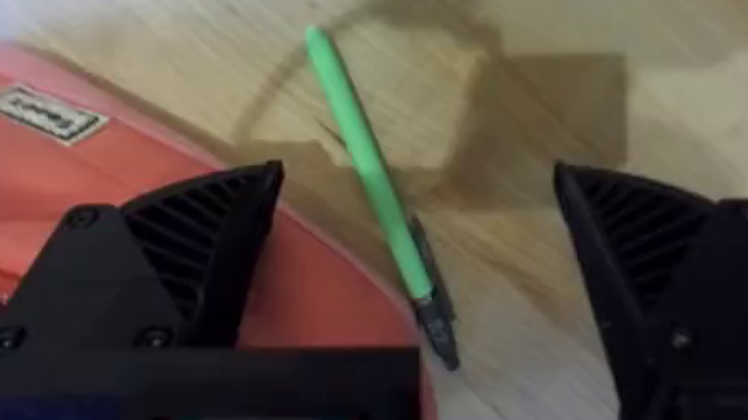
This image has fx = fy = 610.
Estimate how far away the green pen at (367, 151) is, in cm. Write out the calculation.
Actual size ≈ 14.7 cm
Edges: (315, 27), (457, 366)
Size in pixels = √((457 - 315)² + (366 - 27)²) = 368 px
Distance from the camera = focal length × actual size / size in pixels = 610 × 14.7 / 368 = 24.4 cm
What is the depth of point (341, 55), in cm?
23.5
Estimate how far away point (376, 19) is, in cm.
23.2
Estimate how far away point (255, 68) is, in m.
0.238
